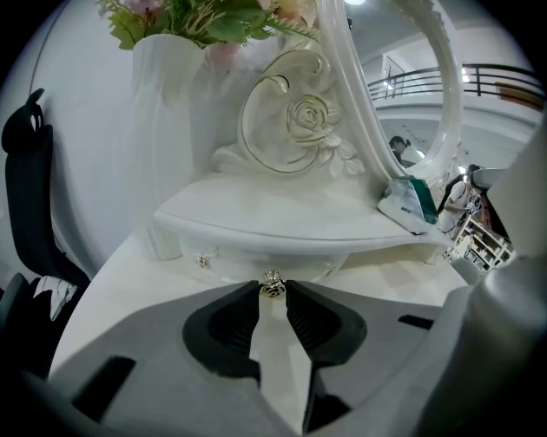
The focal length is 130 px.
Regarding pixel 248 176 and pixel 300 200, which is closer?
pixel 300 200

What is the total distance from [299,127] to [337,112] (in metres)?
0.076

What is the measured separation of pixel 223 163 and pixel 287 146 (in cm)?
9.6

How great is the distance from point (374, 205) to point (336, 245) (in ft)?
0.691

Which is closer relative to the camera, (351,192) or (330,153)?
(330,153)

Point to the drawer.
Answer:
[246,259]

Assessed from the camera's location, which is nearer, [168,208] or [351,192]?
[168,208]

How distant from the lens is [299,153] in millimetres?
175

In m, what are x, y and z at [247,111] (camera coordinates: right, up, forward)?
(-0.034, 0.139, 0.139)

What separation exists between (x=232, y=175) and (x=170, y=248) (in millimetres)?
127

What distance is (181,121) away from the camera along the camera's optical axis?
0.322 feet

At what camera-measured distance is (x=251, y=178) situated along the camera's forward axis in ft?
0.619

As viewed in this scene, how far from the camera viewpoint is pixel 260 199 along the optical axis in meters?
0.128

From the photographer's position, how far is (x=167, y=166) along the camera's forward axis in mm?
100

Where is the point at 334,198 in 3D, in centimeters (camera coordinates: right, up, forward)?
(9.7, 3.1, 19.7)

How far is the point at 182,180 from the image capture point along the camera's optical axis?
126 millimetres

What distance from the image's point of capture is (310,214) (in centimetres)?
12.0

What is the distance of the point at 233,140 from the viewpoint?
0.166m

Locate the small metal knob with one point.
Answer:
(272, 282)

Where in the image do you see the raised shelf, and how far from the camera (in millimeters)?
[280, 212], 111 millimeters
